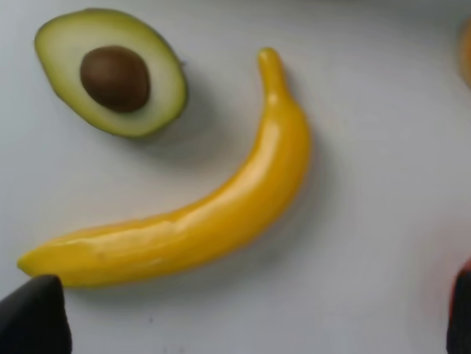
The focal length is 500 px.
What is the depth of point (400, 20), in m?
0.313
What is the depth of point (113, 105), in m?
0.253
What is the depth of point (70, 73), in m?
0.256
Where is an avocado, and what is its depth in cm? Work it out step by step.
Pixel: (108, 64)
Edge pixels: (76, 12), (153, 132)
Apparent size = √((153 - 76)² + (132 - 12)²) = 143 px
Real size ≈ 7.3 cm
Distance = focal length · real size / apparent size = 500 · 7.3 / 143 = 25.5 cm
